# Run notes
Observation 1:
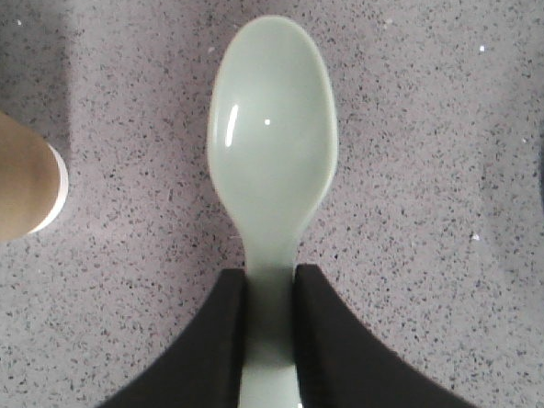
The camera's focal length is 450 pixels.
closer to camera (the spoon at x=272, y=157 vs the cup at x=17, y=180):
The spoon.
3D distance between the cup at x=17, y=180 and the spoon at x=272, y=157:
13.4 cm.
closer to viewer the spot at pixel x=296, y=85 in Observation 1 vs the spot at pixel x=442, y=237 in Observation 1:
The spot at pixel x=296, y=85 in Observation 1.
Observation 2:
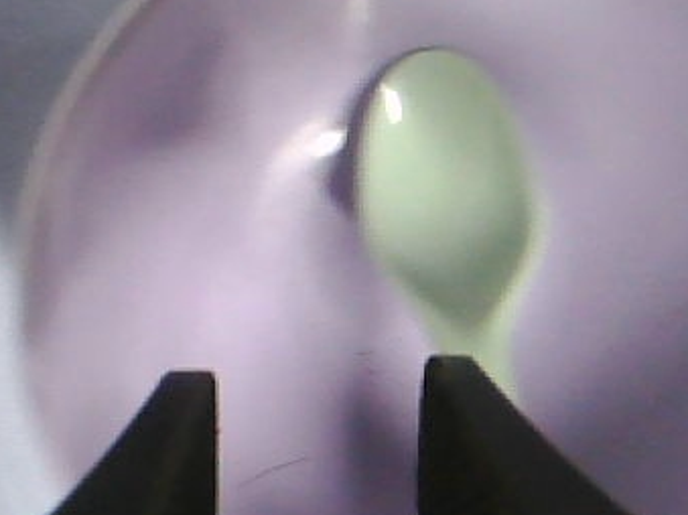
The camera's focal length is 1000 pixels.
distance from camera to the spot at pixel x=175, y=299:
18.9 cm.
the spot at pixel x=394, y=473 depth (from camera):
19.6 cm.
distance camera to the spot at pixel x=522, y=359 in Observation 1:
25.8 cm.
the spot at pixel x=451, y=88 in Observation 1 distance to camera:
26.8 cm.
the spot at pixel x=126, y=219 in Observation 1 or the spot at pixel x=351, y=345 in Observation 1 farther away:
The spot at pixel x=126, y=219 in Observation 1.
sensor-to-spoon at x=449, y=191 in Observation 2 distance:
19.0 cm.
